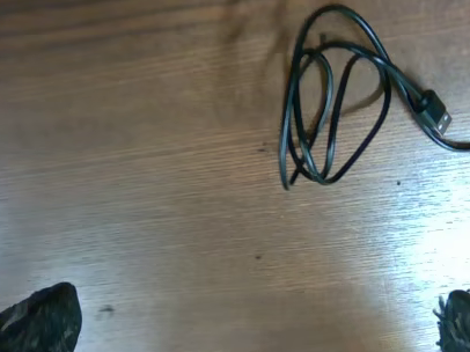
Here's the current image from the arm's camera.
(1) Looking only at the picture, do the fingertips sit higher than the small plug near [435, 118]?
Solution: no
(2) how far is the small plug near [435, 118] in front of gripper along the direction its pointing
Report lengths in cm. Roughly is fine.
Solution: 12 cm
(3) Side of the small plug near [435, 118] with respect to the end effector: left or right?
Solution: right
